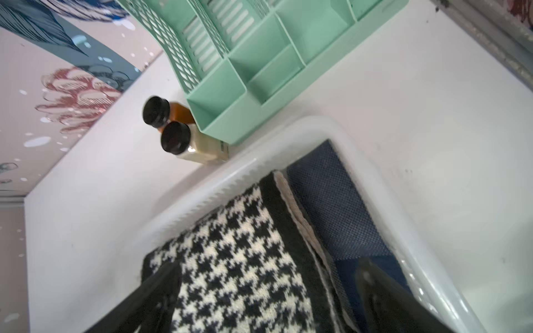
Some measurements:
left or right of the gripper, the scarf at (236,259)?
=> Left
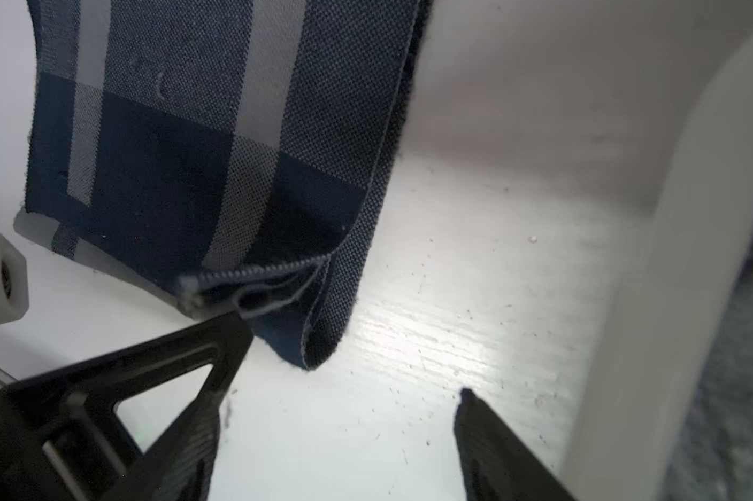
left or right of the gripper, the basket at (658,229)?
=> Right
